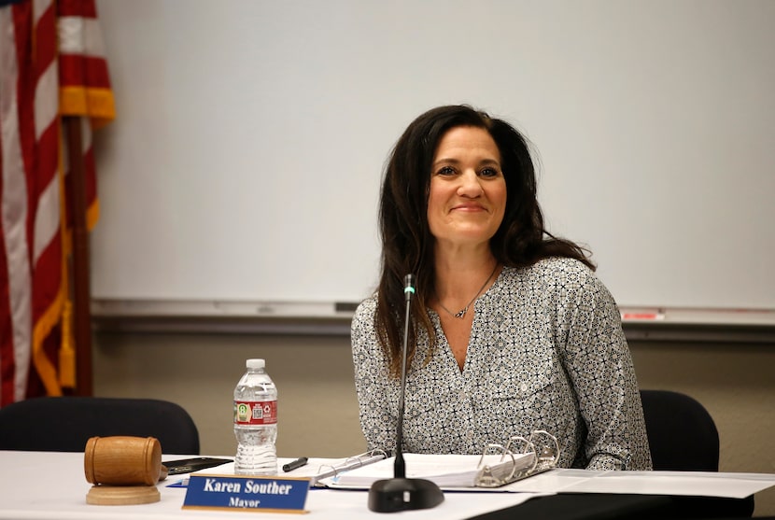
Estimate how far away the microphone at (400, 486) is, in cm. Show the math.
Edges: (404, 278), (434, 507)
Physical span across the line of sight ≈ 38.2 cm
Span in pixels = √((434 - 404)² + (507 - 278)²) = 231 px
Focal length ≈ 4190 px
Depth = focal length · physical span / span in pixels = 4190 · 38.2 / 231 = 692.9 cm
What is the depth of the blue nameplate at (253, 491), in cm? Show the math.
Edges: (186, 491), (308, 495)
Physical span across the line of sight ≈ 20.3 cm
Span in pixels = √((308 - 186)² + (495 - 491)²) = 122 px
Depth = focal length · physical span / span in pixels = 4190 · 20.3 / 122 = 697.2 cm
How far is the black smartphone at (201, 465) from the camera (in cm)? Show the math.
Edges: (166, 468), (232, 459)
Physical span across the line of sight ≈ 11.7 cm
Span in pixels = √((232 - 166)² + (468 - 459)²) = 67 px
Depth = focal length · physical span / span in pixels = 4190 · 11.7 / 67 = 731.7 cm
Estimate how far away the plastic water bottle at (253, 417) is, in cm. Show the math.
Edges: (254, 358), (256, 475)
Physical span across the line of sight ≈ 20.4 cm
Span in pixels = √((256 - 254)² + (475 - 358)²) = 117 px
Depth = focal length · physical span / span in pixels = 4190 · 20.4 / 117 = 730.6 cm
